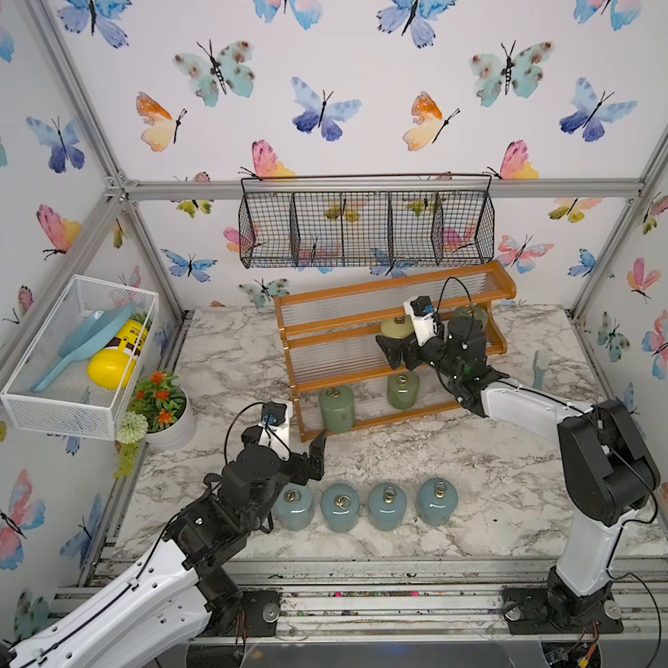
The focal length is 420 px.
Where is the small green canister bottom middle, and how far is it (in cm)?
(402, 396), 97.8 cm
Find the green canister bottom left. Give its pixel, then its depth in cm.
(337, 401), 92.3 cm
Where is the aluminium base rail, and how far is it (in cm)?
(377, 598), 77.8 cm
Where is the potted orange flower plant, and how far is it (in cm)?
(160, 414), 86.7 cm
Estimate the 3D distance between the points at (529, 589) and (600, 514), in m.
0.359
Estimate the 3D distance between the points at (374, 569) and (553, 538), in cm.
36.2
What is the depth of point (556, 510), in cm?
87.8
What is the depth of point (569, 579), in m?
0.643
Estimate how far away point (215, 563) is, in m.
0.534
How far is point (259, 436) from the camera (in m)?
0.691
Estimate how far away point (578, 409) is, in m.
0.551
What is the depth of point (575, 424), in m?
0.519
